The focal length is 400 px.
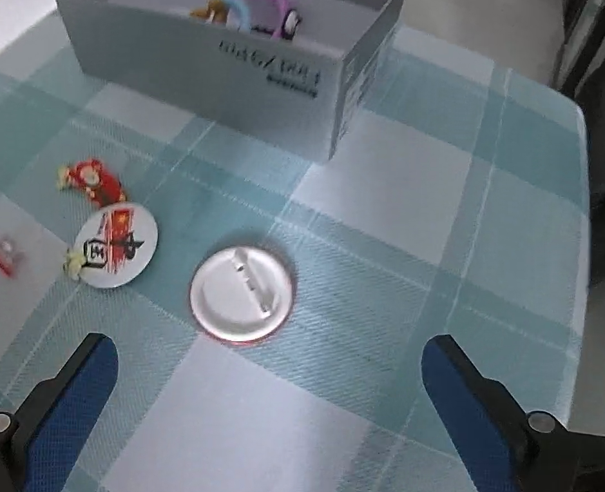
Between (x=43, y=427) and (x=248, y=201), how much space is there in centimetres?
13.2

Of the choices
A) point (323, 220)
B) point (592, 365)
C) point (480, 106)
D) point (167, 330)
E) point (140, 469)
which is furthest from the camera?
point (592, 365)

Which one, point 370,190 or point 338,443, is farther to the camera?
point 370,190

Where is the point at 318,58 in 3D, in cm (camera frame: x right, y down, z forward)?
(0.7, -6.9, 13.6)

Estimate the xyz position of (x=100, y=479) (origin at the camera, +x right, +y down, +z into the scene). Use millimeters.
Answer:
(-73, 89, 116)

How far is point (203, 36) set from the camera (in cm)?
15.0

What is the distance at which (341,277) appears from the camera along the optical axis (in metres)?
0.162

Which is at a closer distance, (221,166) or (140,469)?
(140,469)

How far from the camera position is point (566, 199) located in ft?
0.617

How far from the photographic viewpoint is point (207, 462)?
12.4cm

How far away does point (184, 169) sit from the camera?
184mm

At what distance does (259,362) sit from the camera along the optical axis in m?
0.144

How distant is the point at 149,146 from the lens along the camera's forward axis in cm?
18.9

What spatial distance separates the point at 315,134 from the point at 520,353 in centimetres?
13.2

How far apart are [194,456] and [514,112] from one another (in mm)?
255

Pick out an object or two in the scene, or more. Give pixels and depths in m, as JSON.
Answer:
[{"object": "grey box", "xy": [198, 70], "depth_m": 0.171}, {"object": "printed badge", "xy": [115, 245], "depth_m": 0.155}, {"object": "small red clip", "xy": [0, 257], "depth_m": 0.153}, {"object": "red charm", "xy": [90, 178], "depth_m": 0.158}]

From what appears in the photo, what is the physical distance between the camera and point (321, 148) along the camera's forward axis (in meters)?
0.178

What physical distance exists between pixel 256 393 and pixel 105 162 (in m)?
0.136
